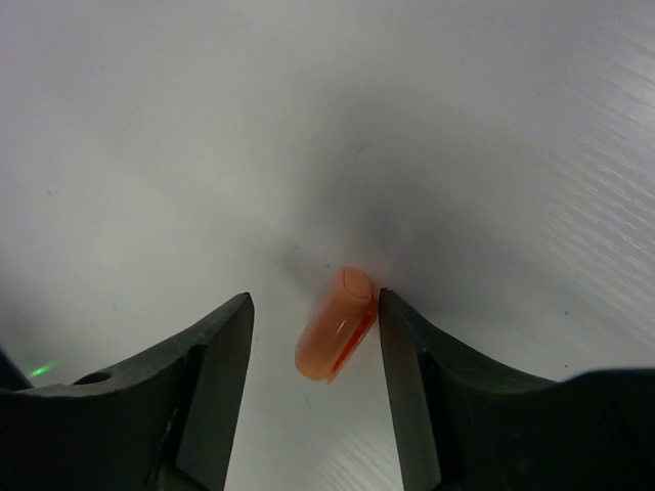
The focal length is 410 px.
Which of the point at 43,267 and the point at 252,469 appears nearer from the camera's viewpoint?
the point at 252,469

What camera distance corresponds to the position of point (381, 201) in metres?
0.143

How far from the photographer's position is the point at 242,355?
0.134 meters

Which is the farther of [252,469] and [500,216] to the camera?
[252,469]

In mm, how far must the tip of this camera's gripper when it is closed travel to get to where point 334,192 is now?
41

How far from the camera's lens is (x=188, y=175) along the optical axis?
0.185m

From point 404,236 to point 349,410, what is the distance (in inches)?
3.12

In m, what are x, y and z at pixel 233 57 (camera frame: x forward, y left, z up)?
(0.160, 0.038, 0.076)

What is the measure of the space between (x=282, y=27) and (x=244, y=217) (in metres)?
0.076

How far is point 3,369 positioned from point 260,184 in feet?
0.979

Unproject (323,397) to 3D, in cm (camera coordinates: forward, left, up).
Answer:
(17.4, 0.2, -6.4)

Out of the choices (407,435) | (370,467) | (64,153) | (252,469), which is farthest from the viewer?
(64,153)

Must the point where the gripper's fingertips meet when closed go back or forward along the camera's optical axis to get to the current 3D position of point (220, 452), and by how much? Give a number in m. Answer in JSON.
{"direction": "back", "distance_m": 0.042}

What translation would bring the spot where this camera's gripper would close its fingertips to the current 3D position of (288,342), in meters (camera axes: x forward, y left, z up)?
(0.028, 0.013, -0.022)

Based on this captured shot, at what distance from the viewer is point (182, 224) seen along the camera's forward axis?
0.193 metres

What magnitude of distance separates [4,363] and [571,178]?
40.2 cm

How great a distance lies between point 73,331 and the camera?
0.266 metres

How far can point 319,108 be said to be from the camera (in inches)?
5.77

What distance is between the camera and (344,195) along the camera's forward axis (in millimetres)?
149

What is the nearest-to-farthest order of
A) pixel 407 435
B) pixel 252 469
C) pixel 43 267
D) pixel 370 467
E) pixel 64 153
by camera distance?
1. pixel 407 435
2. pixel 370 467
3. pixel 252 469
4. pixel 64 153
5. pixel 43 267

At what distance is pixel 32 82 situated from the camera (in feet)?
0.751

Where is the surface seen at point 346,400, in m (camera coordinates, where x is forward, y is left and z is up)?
(0.168, -0.007, -0.063)

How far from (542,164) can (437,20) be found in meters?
0.054

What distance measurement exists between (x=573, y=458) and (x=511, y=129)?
0.335 ft

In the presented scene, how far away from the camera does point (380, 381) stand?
0.159m

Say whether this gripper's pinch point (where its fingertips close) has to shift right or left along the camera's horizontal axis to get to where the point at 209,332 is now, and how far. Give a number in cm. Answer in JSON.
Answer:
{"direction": "left", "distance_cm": 2.6}

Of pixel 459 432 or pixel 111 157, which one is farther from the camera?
pixel 111 157
